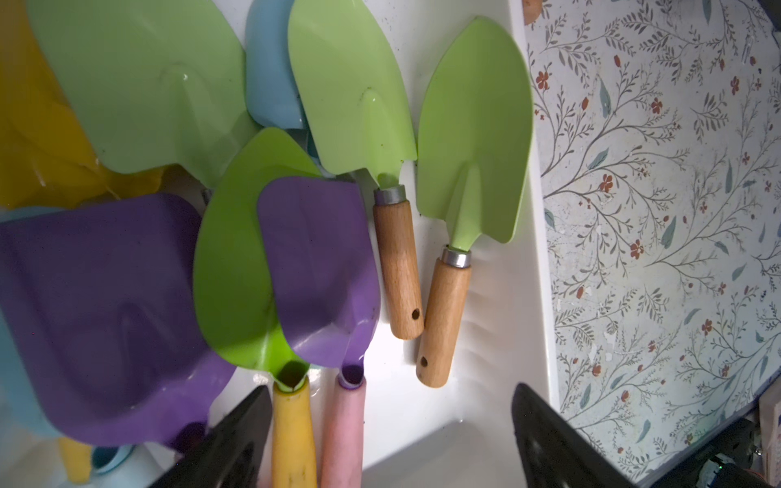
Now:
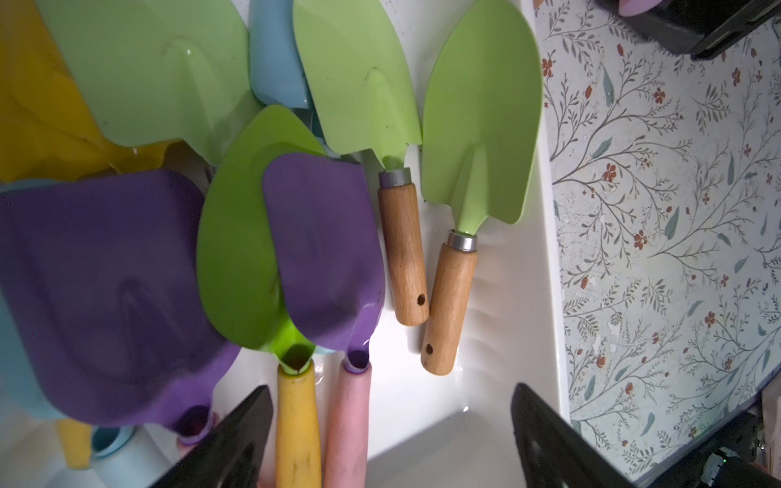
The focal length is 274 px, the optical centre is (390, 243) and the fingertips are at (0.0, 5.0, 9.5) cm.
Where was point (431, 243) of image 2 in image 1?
[426, 257]
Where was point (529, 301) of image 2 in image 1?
[521, 318]
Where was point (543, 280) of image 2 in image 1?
[535, 293]
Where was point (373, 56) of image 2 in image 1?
[367, 75]
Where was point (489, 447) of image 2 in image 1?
[485, 456]
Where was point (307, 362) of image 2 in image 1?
[302, 379]
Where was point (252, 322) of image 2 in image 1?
[247, 341]
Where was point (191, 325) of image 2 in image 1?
[188, 346]
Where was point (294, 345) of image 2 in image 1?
[289, 362]
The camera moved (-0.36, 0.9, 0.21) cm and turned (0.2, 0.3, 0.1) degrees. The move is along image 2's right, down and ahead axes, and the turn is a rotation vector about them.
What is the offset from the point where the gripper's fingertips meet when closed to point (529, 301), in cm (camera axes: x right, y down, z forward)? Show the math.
Same point in image 1: (521, 318)
Lens distortion: small, but non-square pixels can throw off triangulation
Depth by eye ≈ 14.5 cm
Right of the camera ≈ 7.4 cm
Down from the camera ≈ 2.9 cm
From the fingertips = (right, down, depth) - fingertips = (7.4, 2.9, 14.5) - (0.0, 5.0, 9.5) = (7.4, -2.1, 5.0) cm
Would the fingertips close on that exact spot? no
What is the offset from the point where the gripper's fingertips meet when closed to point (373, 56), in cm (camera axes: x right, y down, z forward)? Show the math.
Same point in image 1: (367, 75)
Lens distortion: small
Corrected for the turn = (367, 75) rotated by (-0.2, -0.3, -0.1) degrees = (365, 76)
Parallax in y = 76 - 56 = 20 px
Pixels from centre = 76 - 243 = -167 px
Depth = (focal length × move down - pixels from centre × move ahead) / parallax = (274 × 0.9 - (-167) × 0.21) / 20 = (246.6 - (-35.07)) / 20 = 281.67 / 20 = 14.1 cm
Right of the camera ≈ -0.9 cm
Down from the camera ≈ -9.0 cm
From the fingertips = (right, down, depth) - fingertips = (-0.9, -9.0, 14.1) - (0.0, 5.0, 9.5) = (-0.9, -14.0, 4.6) cm
Would the fingertips close on that exact spot? no
